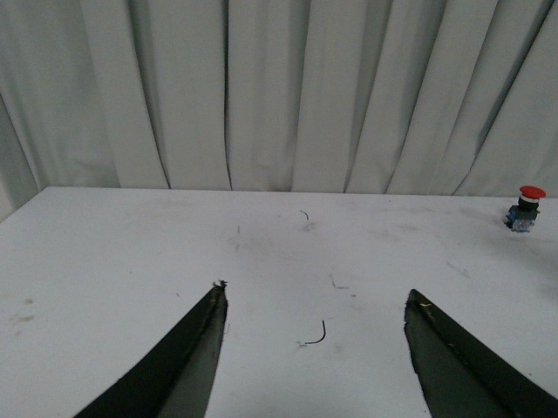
Input: how far away is the point at [388, 286] from the camera in this shot
I need it in mm. Reply in plain English.
Output: Somewhere near 479 mm.
Input: Which lies at the greater depth: the point at [37, 18] or the point at [488, 169]? Reply in plain English.
Output: The point at [488, 169].
Input: Please report the distance between the lens and the point at [398, 282]. I need it in mm. Reply in plain English.
Output: I'd estimate 487 mm.
Input: Estimate how far from the lens the point at [459, 110] is. I need it in mm. Reply in plain English.
Output: The camera is 584 mm from the point at [459, 110].
Input: Measure how far the point at [398, 282] and the point at [90, 87] are from each other. I need it in mm. Reply in plain English.
Output: Close to 580 mm.
Input: Where along the depth axis is the point at [90, 87], counting from the camera? I need it in mm. Reply in plain English.
Output: Depth: 575 mm.
Input: Tell me how far into the scene the point at [170, 15] sits, measured from the camera. I need it in mm. Reply in plain English.
Output: Maybe 505 mm.
Input: Based on this photo, what's the distance between the point at [459, 110] and the point at [388, 286]? I need it in mm. Reply in plain English.
Output: Roughly 334 mm.
